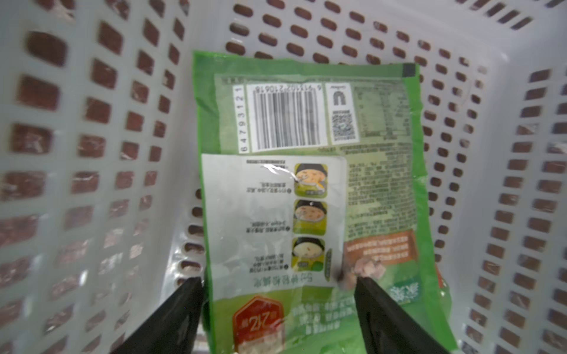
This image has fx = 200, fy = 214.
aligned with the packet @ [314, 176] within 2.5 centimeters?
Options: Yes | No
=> No
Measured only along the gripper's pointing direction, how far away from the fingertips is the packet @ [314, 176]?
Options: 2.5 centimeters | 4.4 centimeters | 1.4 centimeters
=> 2.5 centimeters
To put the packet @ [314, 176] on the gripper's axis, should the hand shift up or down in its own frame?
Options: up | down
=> up
